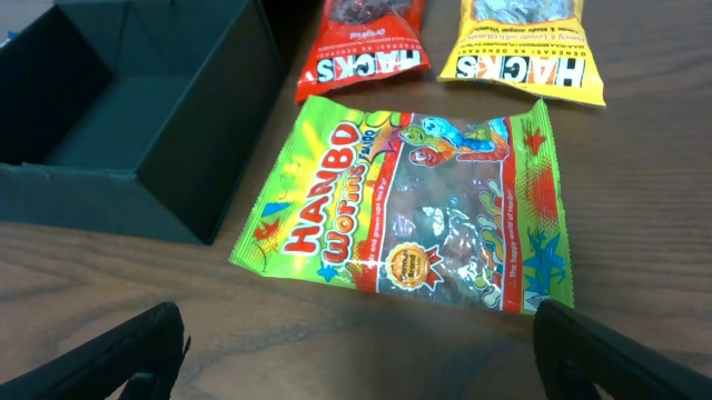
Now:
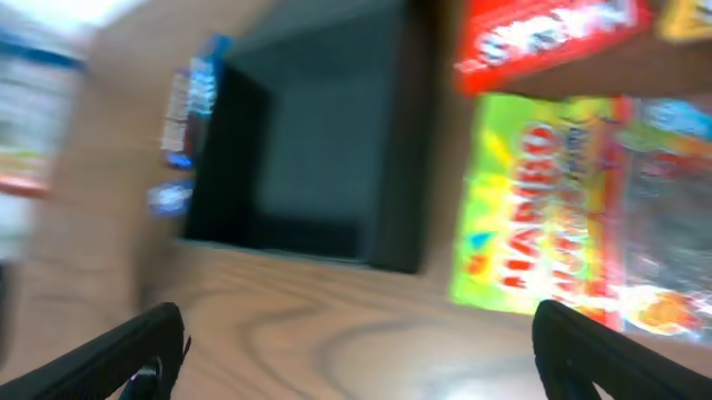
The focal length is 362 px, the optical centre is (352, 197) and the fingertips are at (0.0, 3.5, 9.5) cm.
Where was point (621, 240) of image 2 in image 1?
[387, 203]
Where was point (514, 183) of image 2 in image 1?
[317, 164]
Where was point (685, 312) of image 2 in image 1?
[427, 267]
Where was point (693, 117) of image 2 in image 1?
[447, 127]
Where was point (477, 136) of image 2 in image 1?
[297, 124]
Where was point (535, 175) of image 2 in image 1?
[335, 158]
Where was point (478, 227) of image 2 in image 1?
[279, 197]
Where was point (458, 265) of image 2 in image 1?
[250, 227]
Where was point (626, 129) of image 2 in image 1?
[405, 131]
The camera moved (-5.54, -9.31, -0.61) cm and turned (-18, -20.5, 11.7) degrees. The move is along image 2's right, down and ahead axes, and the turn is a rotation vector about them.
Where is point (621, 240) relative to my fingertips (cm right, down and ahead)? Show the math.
Same point in image 1: (387, 203)
Lens distortion: small
Without the rotation = (387, 203) rotated by (18, 20.5, -11.7) degrees = (522, 56)
Shift in y = 56 - 240 = -184 px
Pixels from centre = 56 - 197 = -141 px
Depth = (focal length * move down - pixels from centre * move ahead) / shift = (362 * (-9.31) - (-141) * (-0.61)) / (-184) = (-3370.22 - 86.01) / (-184) = -3456.23 / (-184) = 18.8 cm
Right of the camera = (x - centre x) * depth / focal length = (621 - 352) * 18.8 / 362 = 14.0 cm
Down from the camera = (y - centre y) * depth / focal length = (240 - 197) * 18.8 / 362 = 2.2 cm
From the fingertips = (right, down, depth) - fingertips = (14.0, 2.2, 18.8) - (0.0, 3.5, 9.5) = (14.0, -1.3, 9.3) cm
Is that point where the fingertips would close? no
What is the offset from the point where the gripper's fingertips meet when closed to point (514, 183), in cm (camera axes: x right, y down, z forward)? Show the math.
Same point in image 1: (317, 164)
Lens distortion: small
Without the rotation = (317, 164) rotated by (18, 20.5, -11.7) degrees = (432, 33)
Shift in y = 33 - 183 = -150 px
Pixels from centre = 33 - 197 = -164 px
Depth = (focal length * move down - pixels from centre * move ahead) / shift = (362 * (-9.31) - (-164) * (-0.61)) / (-150) = (-3370.22 - 100.04) / (-150) = -3470.26 / (-150) = 23.1 cm
Right of the camera = (x - centre x) * depth / focal length = (514 - 352) * 23.1 / 362 = 10.3 cm
Down from the camera = (y - centre y) * depth / focal length = (183 - 197) * 23.1 / 362 = -0.9 cm
From the fingertips = (right, down, depth) - fingertips = (10.3, -0.9, 23.1) - (0.0, 3.5, 9.5) = (10.3, -4.4, 13.6) cm
Is that point where the fingertips would close? no
